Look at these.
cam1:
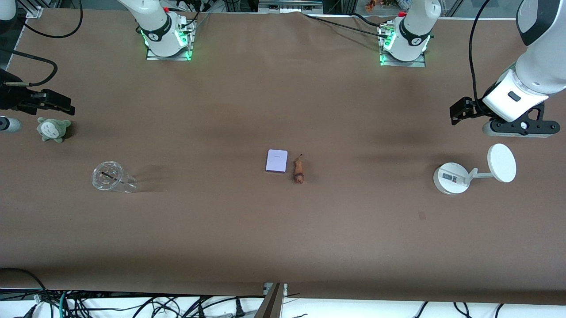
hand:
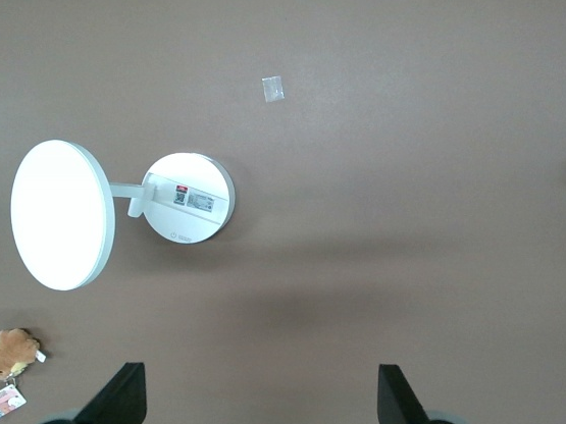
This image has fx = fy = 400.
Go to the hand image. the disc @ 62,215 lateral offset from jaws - left: 16.3 cm
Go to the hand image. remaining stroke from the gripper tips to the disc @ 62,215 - 14.2 cm
